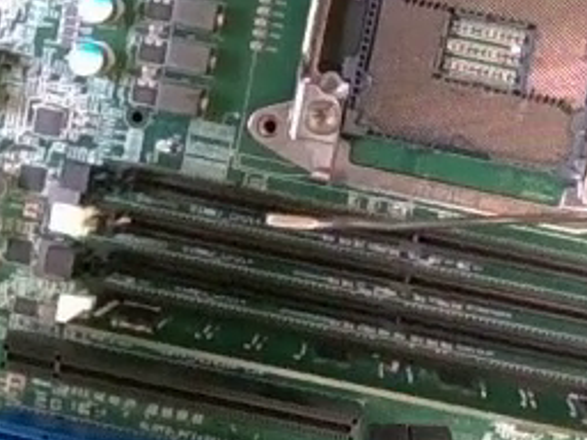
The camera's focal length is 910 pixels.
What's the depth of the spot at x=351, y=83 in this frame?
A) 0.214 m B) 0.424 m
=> A
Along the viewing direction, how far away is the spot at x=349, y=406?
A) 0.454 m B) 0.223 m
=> B
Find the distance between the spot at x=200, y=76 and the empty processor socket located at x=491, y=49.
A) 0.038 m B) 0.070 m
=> B
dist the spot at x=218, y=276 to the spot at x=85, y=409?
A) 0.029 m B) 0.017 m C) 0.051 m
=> C
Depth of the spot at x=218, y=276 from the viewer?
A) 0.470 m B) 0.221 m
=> B
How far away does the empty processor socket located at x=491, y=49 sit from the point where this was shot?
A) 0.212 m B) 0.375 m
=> A
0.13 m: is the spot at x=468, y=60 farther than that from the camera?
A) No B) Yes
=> B
